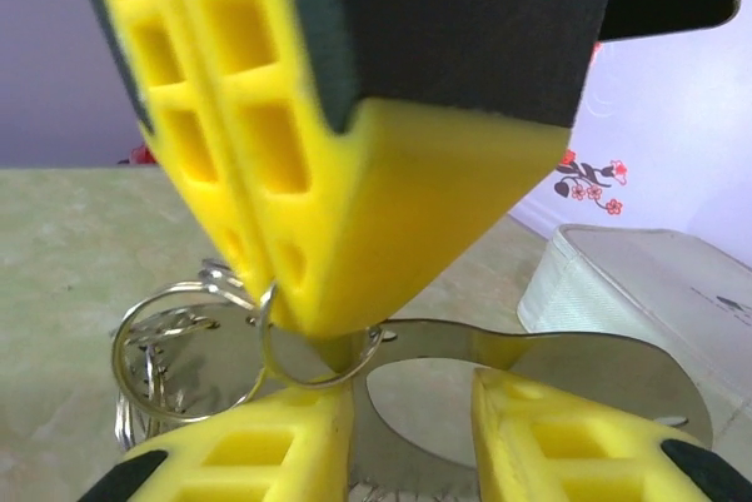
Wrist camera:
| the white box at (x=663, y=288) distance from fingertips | 365 mm |
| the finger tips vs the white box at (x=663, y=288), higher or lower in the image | lower |
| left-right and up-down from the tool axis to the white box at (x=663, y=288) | 208 mm to the right, 155 mm down |
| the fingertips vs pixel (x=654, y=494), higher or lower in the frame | higher |
